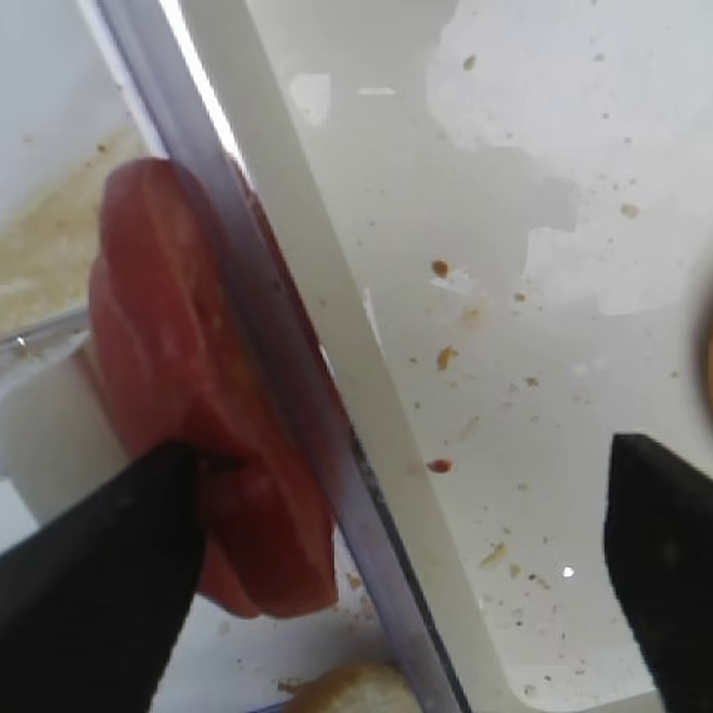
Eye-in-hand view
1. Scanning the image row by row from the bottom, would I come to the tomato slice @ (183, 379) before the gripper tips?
no
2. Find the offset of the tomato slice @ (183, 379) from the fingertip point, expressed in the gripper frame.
left: 36 mm / up: 18 mm / forward: 5 mm
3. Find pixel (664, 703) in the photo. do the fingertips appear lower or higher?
higher
